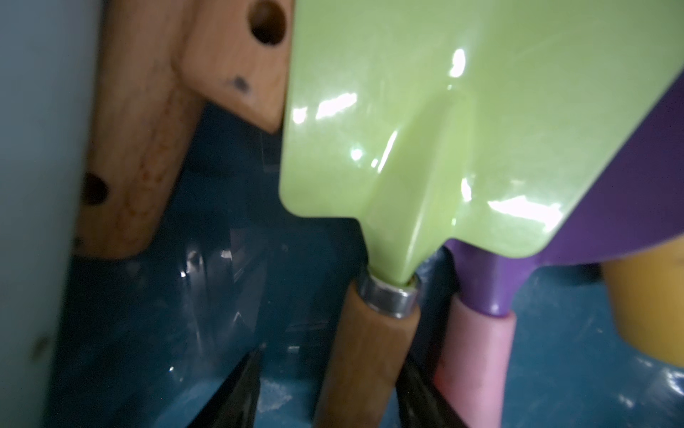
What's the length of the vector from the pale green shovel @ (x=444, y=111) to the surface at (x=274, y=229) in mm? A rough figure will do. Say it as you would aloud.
Sixty-one millimetres.
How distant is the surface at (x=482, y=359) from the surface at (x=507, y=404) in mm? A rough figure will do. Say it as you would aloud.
Fifty-five millimetres.
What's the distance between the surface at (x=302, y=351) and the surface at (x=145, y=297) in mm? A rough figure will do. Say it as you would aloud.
Sixty-four millimetres.
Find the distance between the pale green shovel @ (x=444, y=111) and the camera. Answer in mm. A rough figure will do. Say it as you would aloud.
Forty-nine millimetres.
